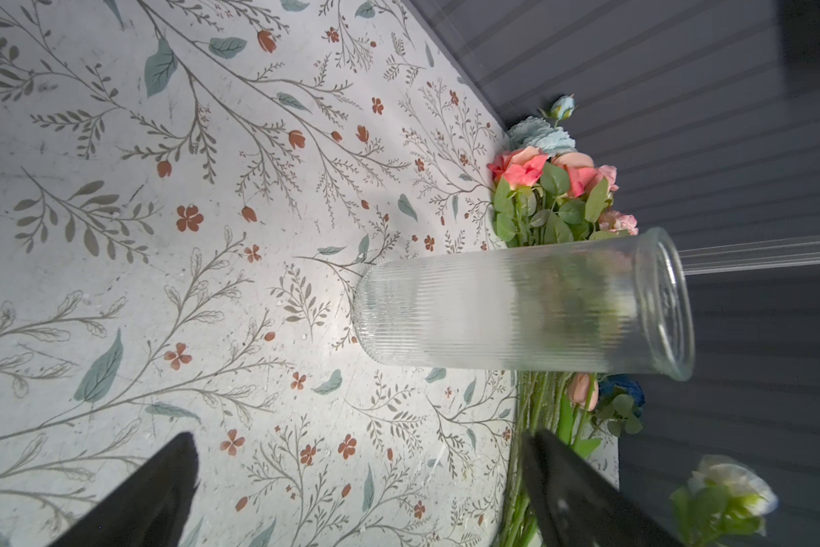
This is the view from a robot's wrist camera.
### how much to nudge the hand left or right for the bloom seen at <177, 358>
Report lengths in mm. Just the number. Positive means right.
-108

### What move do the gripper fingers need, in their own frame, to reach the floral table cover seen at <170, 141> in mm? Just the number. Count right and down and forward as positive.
-118, -54, 160

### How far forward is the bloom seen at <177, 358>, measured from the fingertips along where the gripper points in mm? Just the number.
93

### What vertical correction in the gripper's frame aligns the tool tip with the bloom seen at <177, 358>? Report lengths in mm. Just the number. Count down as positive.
51

